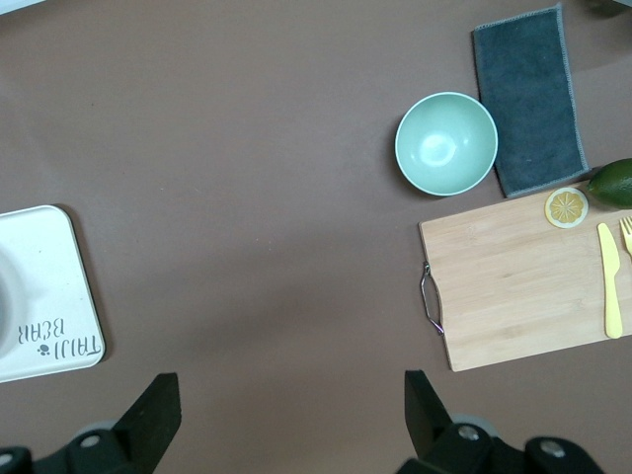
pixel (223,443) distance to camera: 62.4cm
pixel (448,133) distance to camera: 53.8cm
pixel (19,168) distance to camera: 58.3cm
